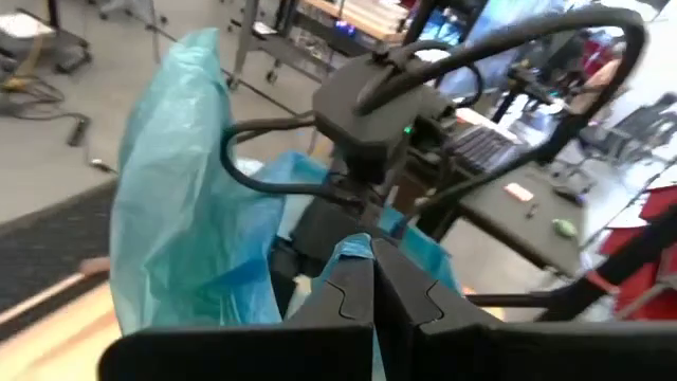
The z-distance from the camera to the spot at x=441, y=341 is 5.1cm.
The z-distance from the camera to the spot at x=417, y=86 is 21.4cm.
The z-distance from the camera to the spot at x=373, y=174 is 24.8cm.
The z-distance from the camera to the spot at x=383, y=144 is 20.9cm.
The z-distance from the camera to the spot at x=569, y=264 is 92.2cm.
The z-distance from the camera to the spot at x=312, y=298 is 6.6cm.
